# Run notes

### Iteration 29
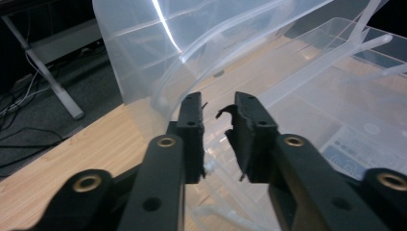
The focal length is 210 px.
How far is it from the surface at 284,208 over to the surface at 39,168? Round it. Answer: 0.44m.
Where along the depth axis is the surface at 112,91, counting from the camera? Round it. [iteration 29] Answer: 1.54m.

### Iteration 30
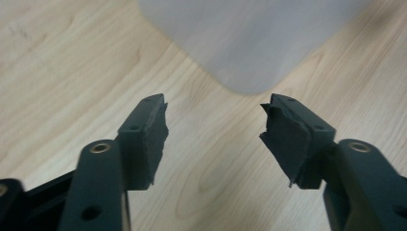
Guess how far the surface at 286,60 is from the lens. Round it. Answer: 0.18m.
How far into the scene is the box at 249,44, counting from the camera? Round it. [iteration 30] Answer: 0.19m.
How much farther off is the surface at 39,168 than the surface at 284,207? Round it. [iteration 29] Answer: 0.30m.
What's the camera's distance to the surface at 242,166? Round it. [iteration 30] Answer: 0.14m.
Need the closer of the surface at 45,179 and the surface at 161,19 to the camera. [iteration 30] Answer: The surface at 45,179.
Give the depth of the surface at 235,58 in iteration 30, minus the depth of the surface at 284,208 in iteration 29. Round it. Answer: 0.11m.
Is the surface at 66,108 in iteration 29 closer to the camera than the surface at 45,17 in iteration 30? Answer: No.
